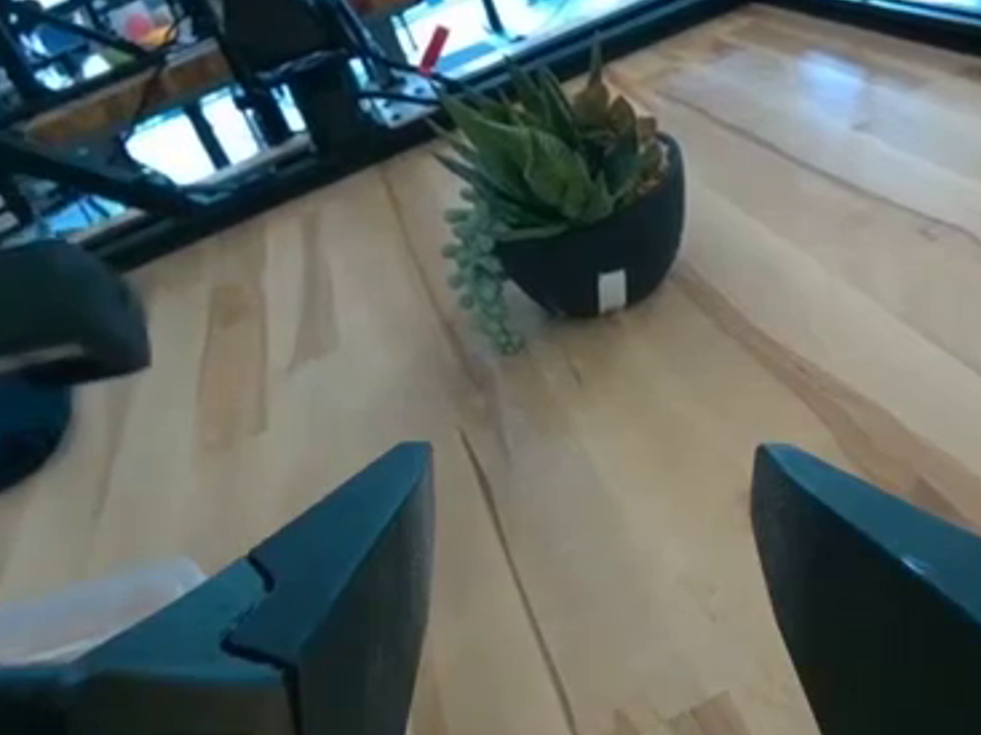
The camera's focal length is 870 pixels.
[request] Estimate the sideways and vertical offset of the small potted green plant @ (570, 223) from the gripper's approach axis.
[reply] right by 0.1 inches / down by 1.1 inches
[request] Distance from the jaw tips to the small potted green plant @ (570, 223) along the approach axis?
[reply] 10.4 inches
